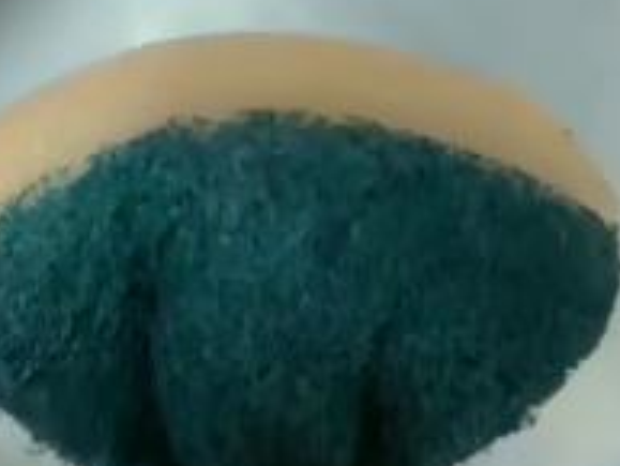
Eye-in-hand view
[INFO] the green-and-yellow sponge at (268, 294) depth from viewpoint: 7.9 cm
[INFO] sensor-to-surface at (383, 406) distance: 8.2 cm
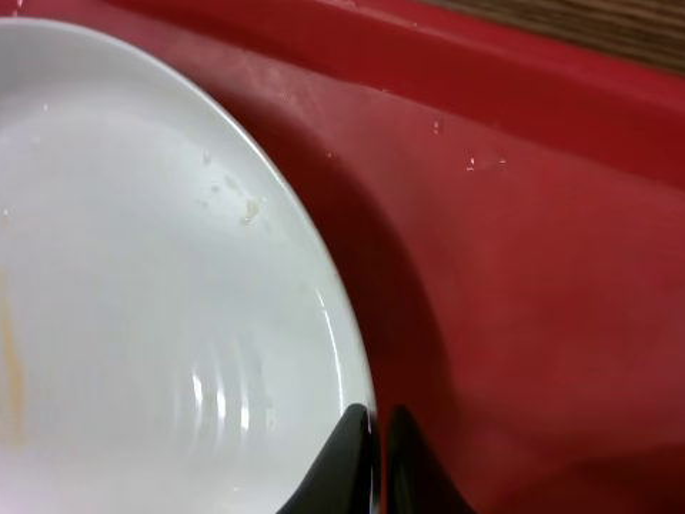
[INFO] the red tray floor at (611, 271) depth from viewpoint: 9.1 cm
[INFO] sensor-to-plate at (113, 286) distance: 13.2 cm
